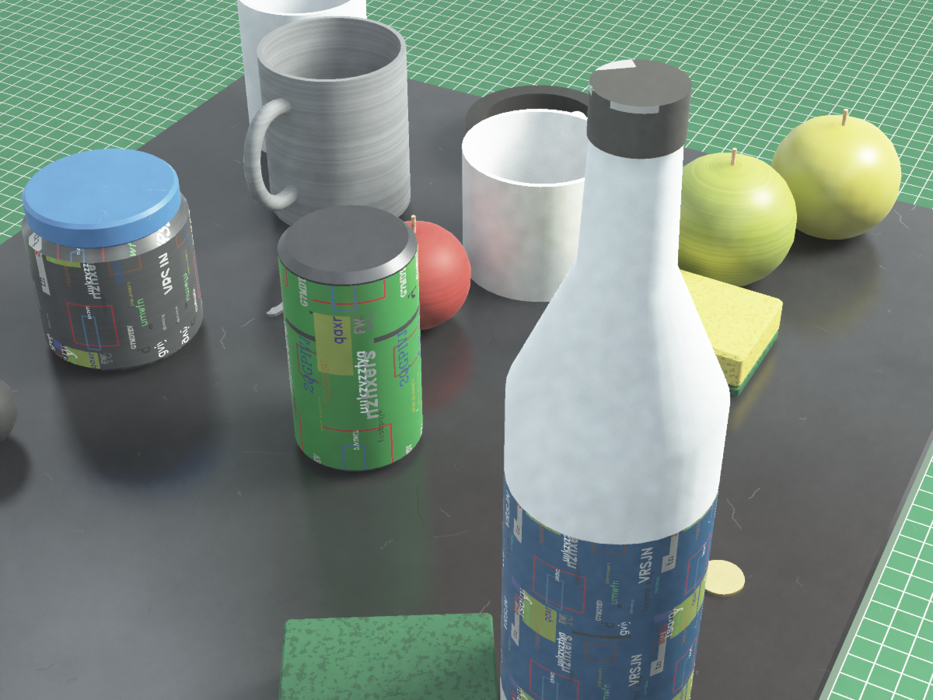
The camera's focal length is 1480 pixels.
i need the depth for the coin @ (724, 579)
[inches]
Approximately 26.9 inches.
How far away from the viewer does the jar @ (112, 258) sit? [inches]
Around 30.0 inches.
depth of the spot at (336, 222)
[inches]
About 27.8 inches from the camera.
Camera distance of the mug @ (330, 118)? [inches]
Roughly 34.3 inches from the viewpoint.
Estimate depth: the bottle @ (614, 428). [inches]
Maybe 18.5 inches.
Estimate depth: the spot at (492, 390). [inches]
Roughly 31.4 inches.
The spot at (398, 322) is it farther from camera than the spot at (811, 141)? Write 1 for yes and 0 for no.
0
